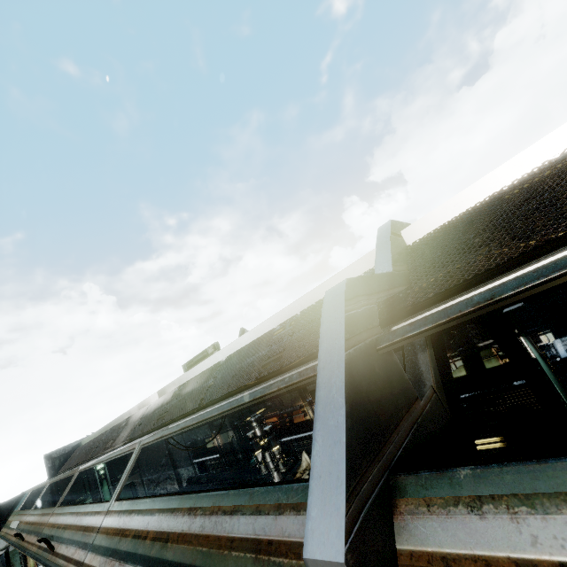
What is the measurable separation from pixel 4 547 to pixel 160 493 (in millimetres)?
9704

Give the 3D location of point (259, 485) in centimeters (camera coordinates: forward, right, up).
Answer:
(168, -14, -120)

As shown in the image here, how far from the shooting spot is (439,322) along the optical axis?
1.38 m

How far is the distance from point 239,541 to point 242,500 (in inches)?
7.5

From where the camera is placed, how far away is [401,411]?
146cm

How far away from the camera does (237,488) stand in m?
1.81

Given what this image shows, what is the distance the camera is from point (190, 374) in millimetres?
6527

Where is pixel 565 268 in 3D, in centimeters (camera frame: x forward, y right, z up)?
(110, 109, 6)

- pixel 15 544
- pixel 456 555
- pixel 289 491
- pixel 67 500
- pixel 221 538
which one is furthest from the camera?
pixel 67 500

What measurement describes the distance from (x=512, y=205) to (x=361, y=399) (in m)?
2.18

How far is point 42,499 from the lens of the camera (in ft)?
41.1

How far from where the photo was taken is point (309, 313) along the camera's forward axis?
3.85 metres

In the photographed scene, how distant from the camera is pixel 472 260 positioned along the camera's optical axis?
2.27 m

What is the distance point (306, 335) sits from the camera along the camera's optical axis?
346 cm

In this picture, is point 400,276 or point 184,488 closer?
point 400,276

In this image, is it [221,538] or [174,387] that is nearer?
[221,538]

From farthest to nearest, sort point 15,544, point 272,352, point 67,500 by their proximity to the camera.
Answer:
point 67,500 > point 15,544 > point 272,352

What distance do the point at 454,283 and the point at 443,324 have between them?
1030 millimetres

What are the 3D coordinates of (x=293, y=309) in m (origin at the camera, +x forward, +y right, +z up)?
(4.48, 0.16, -0.41)

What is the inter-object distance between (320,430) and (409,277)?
1.93m

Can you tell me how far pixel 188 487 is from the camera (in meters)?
15.6

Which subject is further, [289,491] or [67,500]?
[67,500]

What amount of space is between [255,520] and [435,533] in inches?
39.8
